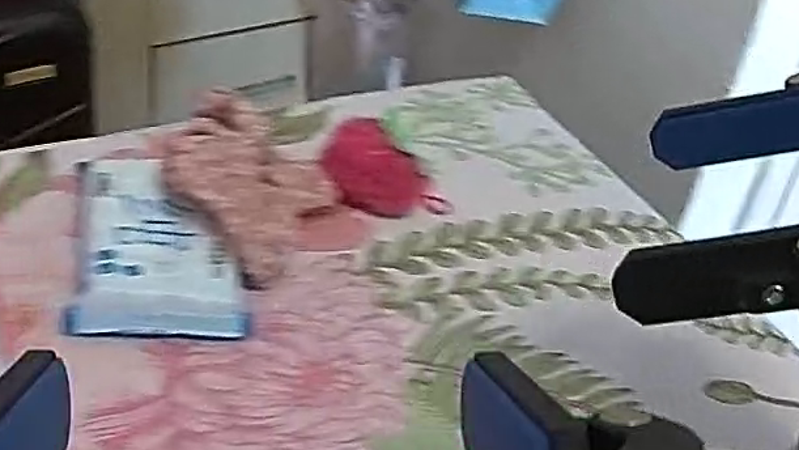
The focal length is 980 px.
left or right: which way should the blue-and-white wipes pack move to be centred horizontally in the shot?
A) right
B) left
A)
Is the blue-and-white wipes pack thinner than 50mm across?
A) Yes
B) No
B)
